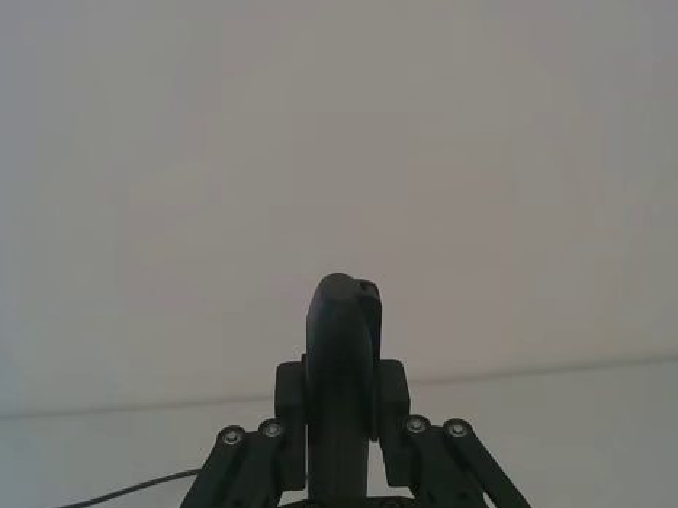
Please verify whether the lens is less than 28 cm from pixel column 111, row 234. no
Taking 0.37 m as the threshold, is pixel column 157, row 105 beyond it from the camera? yes
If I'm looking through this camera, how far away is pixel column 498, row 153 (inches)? about 19.1 in
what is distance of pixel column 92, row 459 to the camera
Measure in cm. about 53.0 cm
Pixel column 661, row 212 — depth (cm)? about 47.9 cm
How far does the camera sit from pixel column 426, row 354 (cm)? about 56.8 cm
